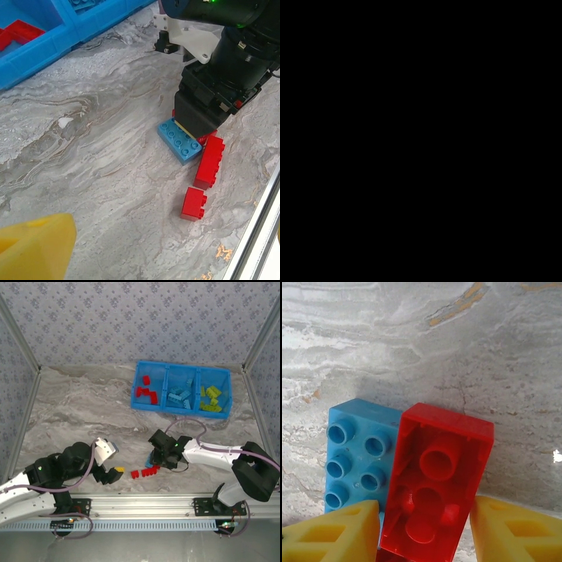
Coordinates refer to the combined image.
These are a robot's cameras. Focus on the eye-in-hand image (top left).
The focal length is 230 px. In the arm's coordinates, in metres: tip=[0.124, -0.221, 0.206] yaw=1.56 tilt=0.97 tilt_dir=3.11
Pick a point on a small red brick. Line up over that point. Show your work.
Small red brick: pixel (193, 203)
Spot straight below the gripper: (170, 256)
Offset right in the picture ≈ 0.024 m
Offset up in the picture ≈ 0.053 m
Picture right, in the arm's axes = (cos(yaw), sin(yaw)) = (cos(1.56), sin(1.56)) = (0.011, 1.000)
Picture up, in the arm's axes = (-sin(yaw), cos(yaw)) = (-1.000, 0.011)
Move = offset right × picture right + offset up × picture up = 0.024 × (0.011, 1.000) + 0.053 × (-1.000, 0.011) = (-0.053, 0.025) m
Goal = tip + move = (0.124, -0.221) + (-0.053, 0.025) = (0.071, -0.196) m
Distance to move = √((-0.053)² + 0.025²) = 0.059 m
Lined up before moving (within 0.02 m)? 0.059 ≥ 0.02, so no
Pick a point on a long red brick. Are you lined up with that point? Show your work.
Long red brick: pixel (210, 162)
Spot straight below the gripper: (170, 256)
Offset right in the picture ≈ 0.047 m
Offset up in the picture ≈ 0.104 m
Picture right, in the arm's axes = (cos(yaw), sin(yaw)) = (cos(1.56), sin(1.56)) = (0.011, 1.000)
Picture up, in the arm's axes = (-sin(yaw), cos(yaw)) = (-1.000, 0.011)
Move = offset right × picture right + offset up × picture up = 0.047 × (0.011, 1.000) + 0.104 × (-1.000, 0.011) = (-0.103, 0.048) m
Goal = tip + move = (0.124, -0.221) + (-0.103, 0.048) = (0.021, -0.173) m
Distance to move = √((-0.103)² + 0.048²) = 0.114 m
Lined up (within 0.02 m)? 0.114 ≥ 0.02, so no
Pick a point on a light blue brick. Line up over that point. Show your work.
Light blue brick: pixel (180, 140)
Spot straight below the gripper: (170, 256)
Offset right in the picture ≈ 0.011 m
Offset up in the picture ≈ 0.138 m
Picture right, in the arm's axes = (cos(yaw), sin(yaw)) = (cos(1.56), sin(1.56)) = (0.011, 1.000)
Picture up, in the arm's axes = (-sin(yaw), cos(yaw)) = (-1.000, 0.011)
Move = offset right × picture right + offset up × picture up = 0.011 × (0.011, 1.000) + 0.138 × (-1.000, 0.011) = (-0.138, 0.013) m
Goal = tip + move = (0.124, -0.221) + (-0.138, 0.013) = (-0.014, -0.208) m
Distance to move = √((-0.138)² + 0.013²) = 0.139 m
Lined up before moving (within 0.02 m)? 0.139 ≥ 0.02, so no
